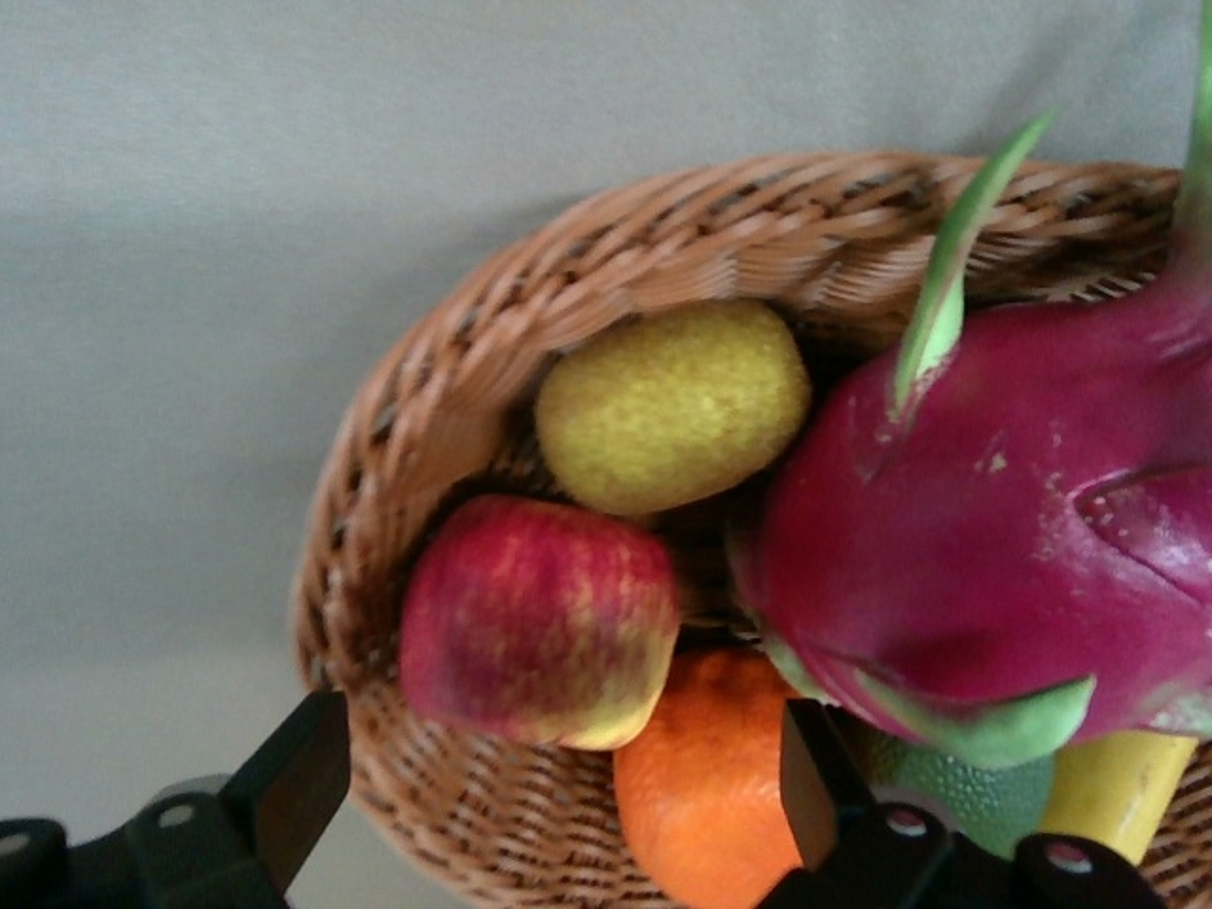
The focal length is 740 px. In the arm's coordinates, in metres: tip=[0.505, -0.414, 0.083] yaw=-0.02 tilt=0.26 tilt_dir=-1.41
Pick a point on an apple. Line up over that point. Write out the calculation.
Apple: at (540, 620)
Spot straight below the gripper: (565, 730)
Error right in the picture: about -0.005 m
Error up in the picture: about 0.025 m
Picture right, in the arm's axes = (cos(yaw), sin(yaw)) = (cos(-0.02), sin(-0.02)) = (1.000, -0.020)
Picture up, in the arm's axes = (-sin(yaw), cos(yaw)) = (0.020, 1.000)
Move = error right * picture right + error up * picture up = -0.005 * (1.000, -0.020) + 0.025 * (0.020, 1.000) = (-0.005, 0.025) m
Target = tip + move = (0.505, -0.414) + (-0.005, 0.025) = (0.500, -0.389) m
Length of the move = sqrt((-0.005)^2 + 0.025^2) = 0.025 m
Lined up before the move (within 0.02 m)? 0.025 >= 0.02, so no
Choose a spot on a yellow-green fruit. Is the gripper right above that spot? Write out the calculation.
Yellow-green fruit: at (675, 402)
Spot straight below the gripper: (565, 730)
Error right in the picture: about 0.026 m
Error up in the picture: about 0.073 m
Picture right, in the arm's axes = (cos(yaw), sin(yaw)) = (cos(-0.02), sin(-0.02)) = (1.000, -0.020)
Picture up, in the arm's axes = (-sin(yaw), cos(yaw)) = (0.020, 1.000)
Move = error right * picture right + error up * picture up = 0.026 * (1.000, -0.020) + 0.073 * (0.020, 1.000) = (0.027, 0.072) m
Target = tip + move = (0.505, -0.414) + (0.027, 0.072) = (0.532, -0.342) m
Length of the move = sqrt(0.027^2 + 0.072^2) = 0.077 m
Lined up (within 0.02 m)? 0.077 >= 0.02, so no
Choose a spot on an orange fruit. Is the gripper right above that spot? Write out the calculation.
Orange fruit: at (709, 803)
Spot straight below the gripper: (565, 730)
Error right in the picture: about 0.036 m
Error up in the picture: about -0.038 m
Picture right, in the arm's axes = (cos(yaw), sin(yaw)) = (cos(-0.02), sin(-0.02)) = (1.000, -0.020)
Picture up, in the arm's axes = (-sin(yaw), cos(yaw)) = (0.020, 1.000)
Move = error right * picture right + error up * picture up = 0.036 * (1.000, -0.020) + (-0.038) * (0.020, 1.000) = (0.035, -0.039) m
Target = tip + move = (0.505, -0.414) + (0.035, -0.039) = (0.540, -0.453) m
Length of the move = sqrt(0.035^2 + (-0.039)^2) = 0.052 m
Lined up (within 0.02 m)? 0.052 >= 0.02, so no
